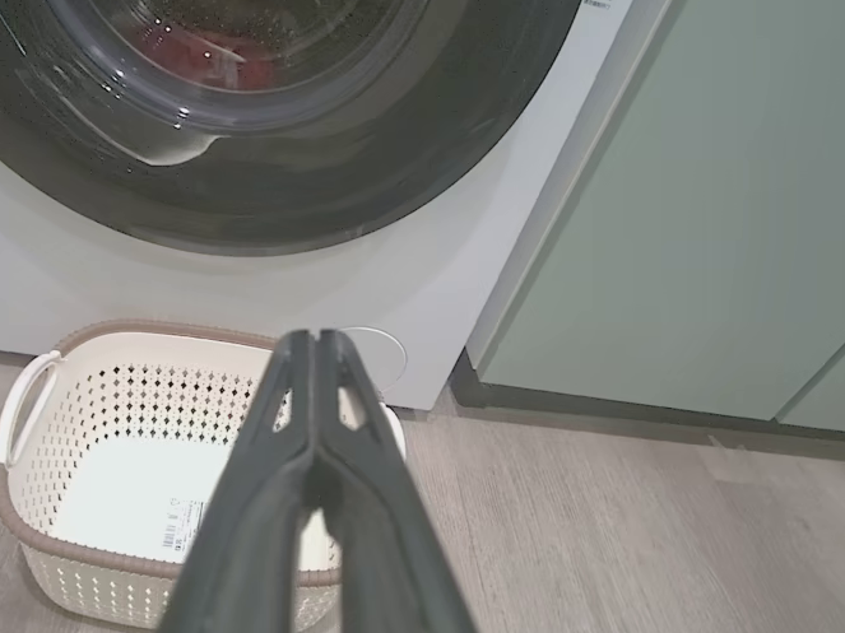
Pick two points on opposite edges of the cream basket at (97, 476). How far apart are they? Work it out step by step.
Actual size ≈ 23.9 cm
Opposite edges: (47, 595), (161, 324)
Apparent size = √((161 - 47)² + (595 - 324)²) = 294 px
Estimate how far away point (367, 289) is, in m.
0.627
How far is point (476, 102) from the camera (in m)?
0.466
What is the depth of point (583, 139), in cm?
55.3
